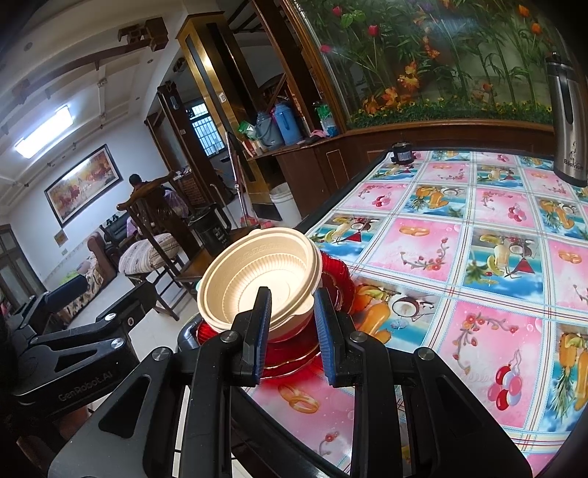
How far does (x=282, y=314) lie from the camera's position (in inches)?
7.49

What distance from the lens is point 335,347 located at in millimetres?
73

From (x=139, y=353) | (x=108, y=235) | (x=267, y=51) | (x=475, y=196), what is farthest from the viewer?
(x=108, y=235)

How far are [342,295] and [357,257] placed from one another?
109mm

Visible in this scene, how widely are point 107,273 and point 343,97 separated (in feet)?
14.609

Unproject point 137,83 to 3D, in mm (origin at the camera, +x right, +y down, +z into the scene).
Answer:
(-2672, -2722, 2528)

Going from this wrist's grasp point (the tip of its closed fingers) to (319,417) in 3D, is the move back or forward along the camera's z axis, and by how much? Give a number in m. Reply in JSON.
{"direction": "forward", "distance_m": 0.031}

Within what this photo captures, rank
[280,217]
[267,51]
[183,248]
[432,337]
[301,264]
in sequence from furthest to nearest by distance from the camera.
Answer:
[267,51]
[280,217]
[183,248]
[301,264]
[432,337]

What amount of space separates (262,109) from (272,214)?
1092mm

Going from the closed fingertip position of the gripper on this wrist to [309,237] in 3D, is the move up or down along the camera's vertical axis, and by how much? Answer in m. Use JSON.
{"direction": "up", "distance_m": 0.042}

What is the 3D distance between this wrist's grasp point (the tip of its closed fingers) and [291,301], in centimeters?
6.7

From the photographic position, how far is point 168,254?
4.432ft

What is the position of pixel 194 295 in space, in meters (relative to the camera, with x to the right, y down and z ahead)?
(-0.550, 0.312, 1.176)

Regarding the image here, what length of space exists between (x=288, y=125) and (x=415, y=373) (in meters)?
1.783

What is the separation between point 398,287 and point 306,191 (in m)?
1.600

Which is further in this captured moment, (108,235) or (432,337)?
(108,235)

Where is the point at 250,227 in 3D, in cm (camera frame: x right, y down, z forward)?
(-23.4, -7.1, 127.3)

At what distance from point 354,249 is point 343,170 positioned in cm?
133.7

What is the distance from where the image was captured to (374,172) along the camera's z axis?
1.934ft

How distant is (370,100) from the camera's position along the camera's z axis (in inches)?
46.69

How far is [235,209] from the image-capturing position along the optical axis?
128.51 inches

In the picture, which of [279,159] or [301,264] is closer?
[301,264]

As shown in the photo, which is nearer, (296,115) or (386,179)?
(386,179)

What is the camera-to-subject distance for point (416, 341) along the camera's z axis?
0.189 metres

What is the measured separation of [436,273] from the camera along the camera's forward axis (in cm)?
24.6

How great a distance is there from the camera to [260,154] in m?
1.893

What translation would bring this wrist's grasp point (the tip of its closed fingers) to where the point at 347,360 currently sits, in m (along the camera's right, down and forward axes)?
(0.018, 0.006, -0.059)
